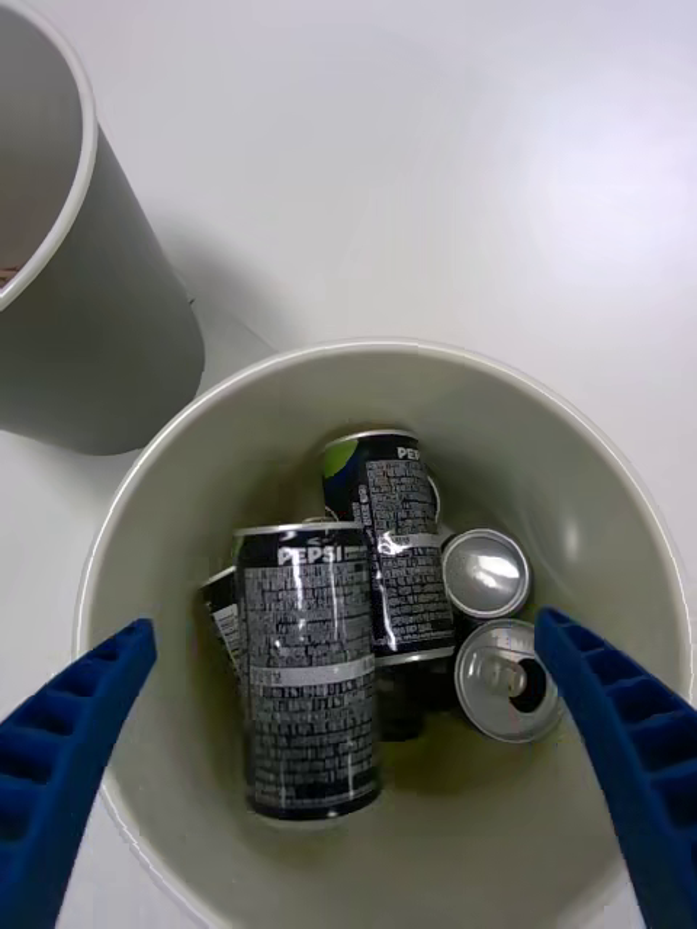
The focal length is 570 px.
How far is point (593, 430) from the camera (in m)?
0.205
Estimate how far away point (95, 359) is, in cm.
31.2
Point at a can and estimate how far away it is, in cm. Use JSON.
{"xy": [308, 665], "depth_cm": 20.4}
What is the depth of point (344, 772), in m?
0.199
